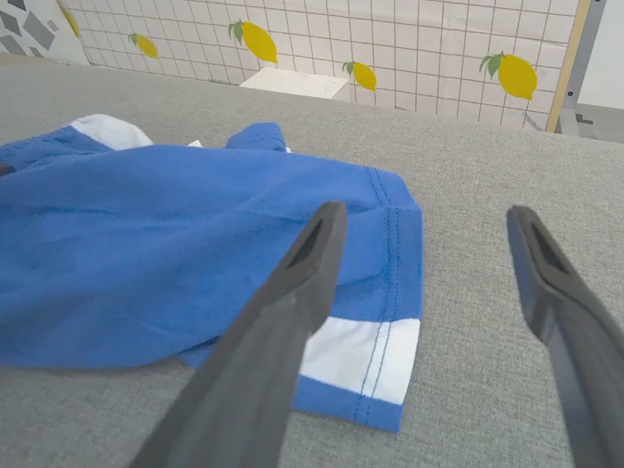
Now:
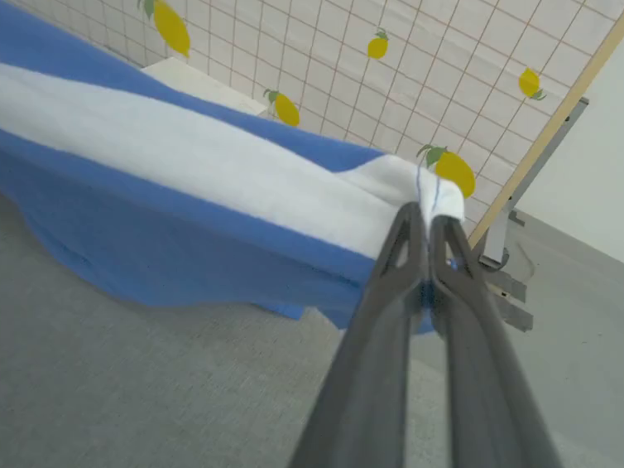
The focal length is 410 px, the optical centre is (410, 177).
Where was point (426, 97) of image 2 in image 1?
[473, 14]
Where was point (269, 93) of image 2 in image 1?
[346, 65]
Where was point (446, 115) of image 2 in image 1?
[494, 23]
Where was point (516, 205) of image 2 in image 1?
[578, 101]
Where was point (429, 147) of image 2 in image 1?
[487, 58]
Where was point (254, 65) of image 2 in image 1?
[329, 46]
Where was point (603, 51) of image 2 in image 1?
out of view
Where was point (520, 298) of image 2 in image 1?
hidden
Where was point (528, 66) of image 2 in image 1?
out of view
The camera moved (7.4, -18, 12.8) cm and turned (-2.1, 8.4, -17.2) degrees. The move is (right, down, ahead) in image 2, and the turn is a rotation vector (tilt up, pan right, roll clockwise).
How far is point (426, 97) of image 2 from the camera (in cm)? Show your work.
Match in image 1: (473, 14)
Lens distortion: small
With the camera's turn undone = (473, 14) rotated by (2.1, -8.4, 17.2) degrees = (461, 17)
Parallax in y = 17 - 97 = -80 px
Pixels from centre = 17 - 177 = -160 px
Depth = (focal length * move down - pixels from centre * move ahead) / parallax = (410 * (-18) - (-160) * 12.8) / (-80) = (-7380 - (-2048)) / (-80) = -5332 / (-80) = 66.7 cm
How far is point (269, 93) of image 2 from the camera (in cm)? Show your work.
Match in image 1: (346, 65)
Lens distortion: small
With the camera's turn undone = (346, 65) rotated by (2.1, -8.4, 17.2) degrees = (323, 22)
Parallax in y = 22 - 93 = -71 px
Pixels from centre = 22 - 177 = -155 px
Depth = (focal length * move down - pixels from centre * move ahead) / parallax = (410 * (-18) - (-155) * 12.8) / (-71) = (-7380 - (-1984)) / (-71) = -5396 / (-71) = 76.0 cm
